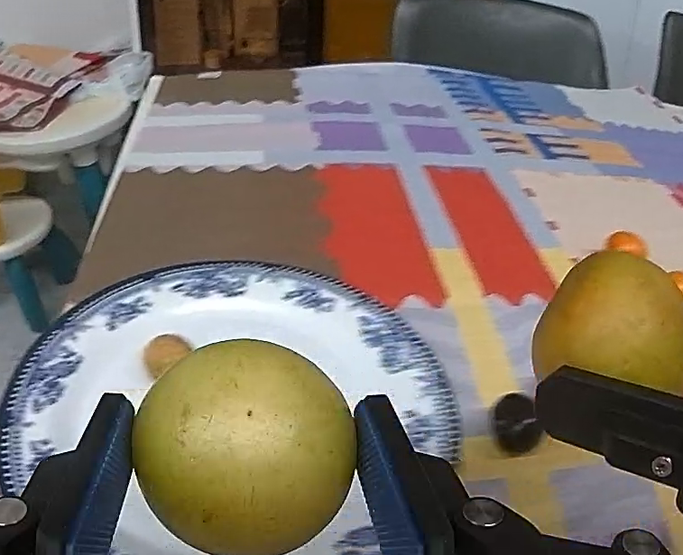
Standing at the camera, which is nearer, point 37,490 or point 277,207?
point 37,490

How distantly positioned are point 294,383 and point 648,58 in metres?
1.517

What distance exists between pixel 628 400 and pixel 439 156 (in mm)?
417

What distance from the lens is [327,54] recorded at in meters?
1.253

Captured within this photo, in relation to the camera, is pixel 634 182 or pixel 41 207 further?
pixel 41 207

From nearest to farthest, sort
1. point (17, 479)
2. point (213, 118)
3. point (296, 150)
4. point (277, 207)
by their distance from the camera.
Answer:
point (17, 479) → point (277, 207) → point (296, 150) → point (213, 118)

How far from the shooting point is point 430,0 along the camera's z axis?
70.6cm

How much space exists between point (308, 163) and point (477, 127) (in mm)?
212

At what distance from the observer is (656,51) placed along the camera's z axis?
1216 millimetres

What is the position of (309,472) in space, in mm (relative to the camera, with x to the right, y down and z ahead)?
(-5, 36, 99)

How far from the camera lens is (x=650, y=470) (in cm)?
10.6

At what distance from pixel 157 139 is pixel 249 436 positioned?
17.96 inches

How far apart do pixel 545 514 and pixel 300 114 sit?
0.449 metres

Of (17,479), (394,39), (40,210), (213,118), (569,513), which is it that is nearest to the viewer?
(17,479)

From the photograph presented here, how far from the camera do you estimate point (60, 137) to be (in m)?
1.027

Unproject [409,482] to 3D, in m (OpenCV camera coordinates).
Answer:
(0.012, 0.035, 0.091)

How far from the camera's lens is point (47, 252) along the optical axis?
4.336 feet

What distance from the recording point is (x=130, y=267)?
1.119ft

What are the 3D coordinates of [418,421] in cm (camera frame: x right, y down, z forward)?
(3.8, 6.8, 25.7)

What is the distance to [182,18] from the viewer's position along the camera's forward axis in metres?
1.211

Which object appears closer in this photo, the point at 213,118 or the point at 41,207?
the point at 213,118

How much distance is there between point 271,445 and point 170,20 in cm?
134.7

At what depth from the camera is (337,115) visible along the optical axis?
55.7 centimetres
